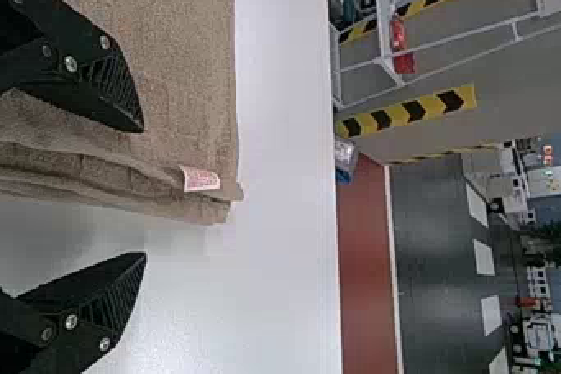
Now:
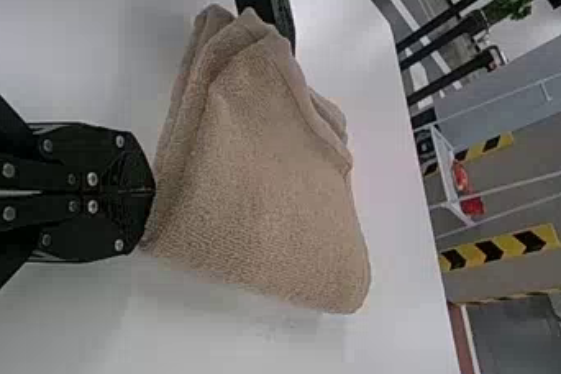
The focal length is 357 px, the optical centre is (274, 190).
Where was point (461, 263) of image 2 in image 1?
[387, 123]
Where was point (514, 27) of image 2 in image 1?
out of view
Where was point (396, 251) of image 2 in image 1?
[276, 48]
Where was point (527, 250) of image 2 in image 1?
[447, 109]
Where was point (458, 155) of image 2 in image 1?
[399, 9]
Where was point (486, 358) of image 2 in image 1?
[399, 210]
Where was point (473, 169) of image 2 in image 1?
[411, 26]
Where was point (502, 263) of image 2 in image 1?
[423, 123]
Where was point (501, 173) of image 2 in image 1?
[437, 30]
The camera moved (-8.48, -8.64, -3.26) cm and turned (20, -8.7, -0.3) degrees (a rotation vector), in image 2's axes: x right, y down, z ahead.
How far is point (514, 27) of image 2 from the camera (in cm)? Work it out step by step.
Match in image 1: out of view, so can't triangulate
Estimated depth: about 880.8 cm
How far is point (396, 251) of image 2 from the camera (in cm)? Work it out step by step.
Match in image 1: (276, 48)
Lens distortion: small
Corrected for the turn = (276, 48) rotated by (-20, 8.7, 0.3) degrees = (330, 179)
Disparity in y = 179 - 251 = -72 px
Pixels from centre = 179 - 190 = -11 px
Depth = (focal length * move down - pixels from centre * move ahead) / disparity = (357 * (-8.64) - (-11) * (-3.26)) / (-72) = (-3084.48 - 35.86) / (-72) = -3120.34 / (-72) = 43.3 cm
